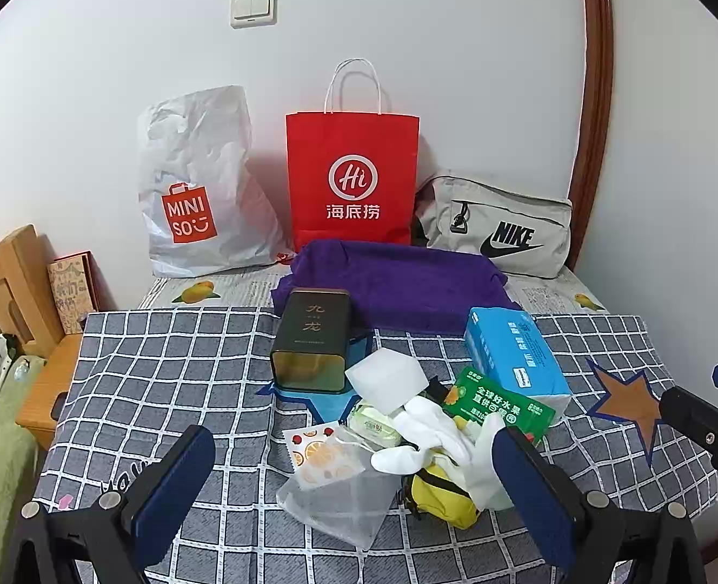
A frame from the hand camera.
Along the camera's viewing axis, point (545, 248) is 607 mm out.
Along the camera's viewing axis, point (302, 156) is 544 mm out.
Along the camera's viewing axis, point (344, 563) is 195 mm out.
